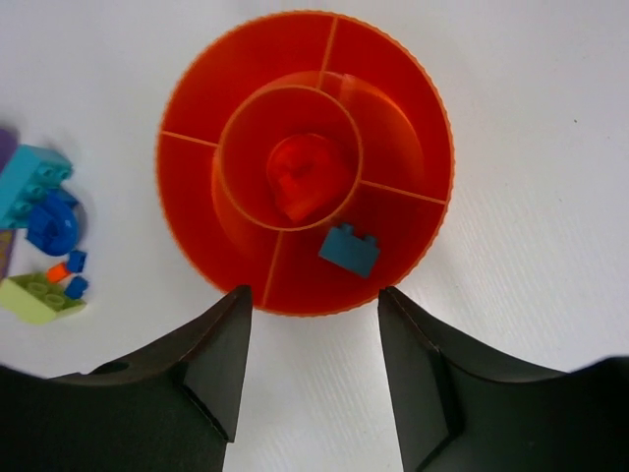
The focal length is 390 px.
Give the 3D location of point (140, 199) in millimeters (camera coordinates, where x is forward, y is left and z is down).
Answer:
(296, 140, -32)

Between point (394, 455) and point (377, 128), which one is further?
point (394, 455)

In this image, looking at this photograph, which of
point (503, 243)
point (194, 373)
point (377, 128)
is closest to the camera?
point (194, 373)

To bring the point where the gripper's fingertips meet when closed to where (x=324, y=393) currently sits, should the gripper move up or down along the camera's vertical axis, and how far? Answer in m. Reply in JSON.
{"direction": "down", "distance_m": 0.093}

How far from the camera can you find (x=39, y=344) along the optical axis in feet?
1.021

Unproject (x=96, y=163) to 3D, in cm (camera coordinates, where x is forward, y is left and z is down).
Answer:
(29.8, 17.5, -6.0)

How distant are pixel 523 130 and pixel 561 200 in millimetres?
55

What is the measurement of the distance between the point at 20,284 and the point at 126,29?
0.208 meters

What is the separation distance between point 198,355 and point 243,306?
5.0 cm

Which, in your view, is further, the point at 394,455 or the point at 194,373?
the point at 394,455

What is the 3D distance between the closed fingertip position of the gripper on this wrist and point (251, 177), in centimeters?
8.6

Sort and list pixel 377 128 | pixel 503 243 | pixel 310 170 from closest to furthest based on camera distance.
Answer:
pixel 310 170
pixel 377 128
pixel 503 243

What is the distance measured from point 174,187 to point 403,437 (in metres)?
0.165

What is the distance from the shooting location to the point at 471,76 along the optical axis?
0.875 feet

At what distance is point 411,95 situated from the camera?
204 mm

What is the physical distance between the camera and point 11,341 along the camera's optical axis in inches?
12.35

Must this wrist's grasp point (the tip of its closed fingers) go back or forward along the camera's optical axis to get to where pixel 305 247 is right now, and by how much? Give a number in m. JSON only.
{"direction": "forward", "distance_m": 0.056}

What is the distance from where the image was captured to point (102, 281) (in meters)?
0.303

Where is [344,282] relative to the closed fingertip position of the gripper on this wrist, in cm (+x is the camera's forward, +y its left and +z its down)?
(5.6, -1.5, 0.1)

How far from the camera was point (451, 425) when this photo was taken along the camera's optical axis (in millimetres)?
72

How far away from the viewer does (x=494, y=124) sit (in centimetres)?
26.7

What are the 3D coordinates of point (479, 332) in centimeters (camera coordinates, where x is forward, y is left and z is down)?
(27.5, -11.2, 6.6)

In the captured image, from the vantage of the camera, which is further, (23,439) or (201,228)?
(201,228)

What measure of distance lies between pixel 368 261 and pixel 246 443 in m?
0.194

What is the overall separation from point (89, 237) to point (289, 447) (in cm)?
22.6

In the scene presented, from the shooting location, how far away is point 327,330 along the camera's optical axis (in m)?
0.286

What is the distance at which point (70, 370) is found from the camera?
1.016 ft
